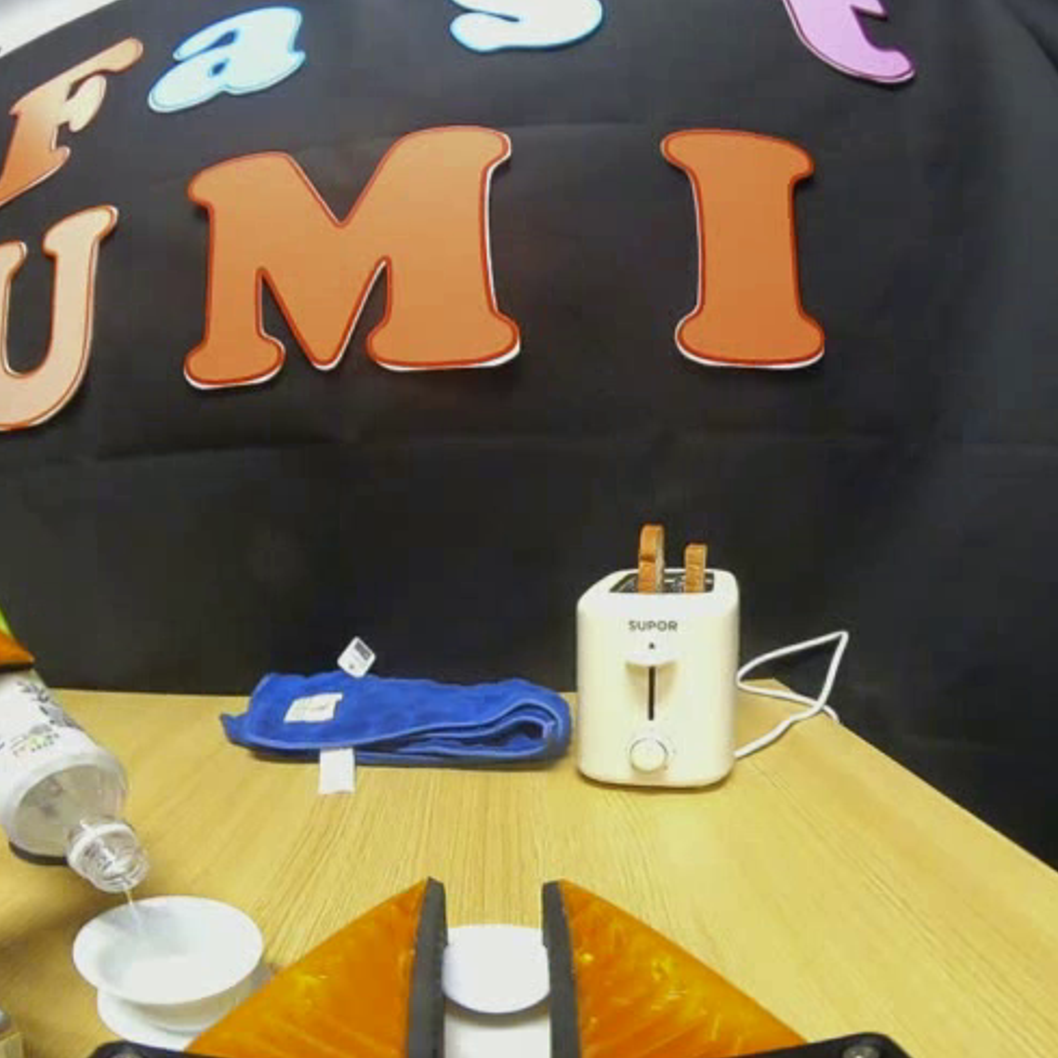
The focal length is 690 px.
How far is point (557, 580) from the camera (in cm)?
67.8
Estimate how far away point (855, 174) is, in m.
0.518
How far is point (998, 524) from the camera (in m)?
0.558
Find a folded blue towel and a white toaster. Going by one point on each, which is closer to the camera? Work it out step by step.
Folded blue towel: at (401, 719), depth ≈ 60.2 cm
White toaster: at (654, 673), depth ≈ 46.5 cm
Comparison: 46.5 < 60.2
Answer: white toaster
